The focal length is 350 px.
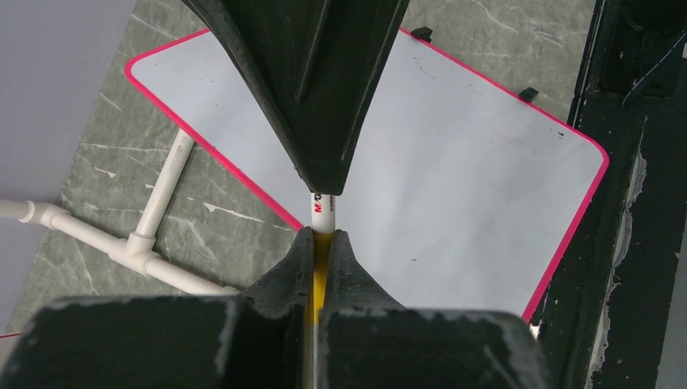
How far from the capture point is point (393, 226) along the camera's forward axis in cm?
27.5

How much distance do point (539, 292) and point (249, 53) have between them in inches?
10.21

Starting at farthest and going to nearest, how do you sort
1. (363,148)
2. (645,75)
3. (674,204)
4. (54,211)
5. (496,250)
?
1. (54,211)
2. (645,75)
3. (674,204)
4. (363,148)
5. (496,250)

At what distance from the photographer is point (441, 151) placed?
0.329 meters

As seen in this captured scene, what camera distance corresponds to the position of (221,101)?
327mm

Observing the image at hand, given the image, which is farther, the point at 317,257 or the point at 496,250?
the point at 496,250

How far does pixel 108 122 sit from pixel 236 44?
0.597 m

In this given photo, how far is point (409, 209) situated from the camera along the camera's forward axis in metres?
0.286

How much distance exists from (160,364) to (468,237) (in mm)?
274

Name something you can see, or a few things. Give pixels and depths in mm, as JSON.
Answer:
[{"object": "marker", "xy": [322, 212], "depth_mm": 133}]

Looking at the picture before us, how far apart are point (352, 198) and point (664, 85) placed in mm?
380

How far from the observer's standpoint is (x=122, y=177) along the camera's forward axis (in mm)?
549

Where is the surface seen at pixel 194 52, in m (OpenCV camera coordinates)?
(-0.154, -0.151, 0.362)

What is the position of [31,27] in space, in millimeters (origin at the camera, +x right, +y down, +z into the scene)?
(-438, -237, 488)

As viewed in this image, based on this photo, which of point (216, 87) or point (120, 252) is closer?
point (216, 87)

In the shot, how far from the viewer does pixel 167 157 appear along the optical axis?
0.500 m

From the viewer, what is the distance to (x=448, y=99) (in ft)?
1.233

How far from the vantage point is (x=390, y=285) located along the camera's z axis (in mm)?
248
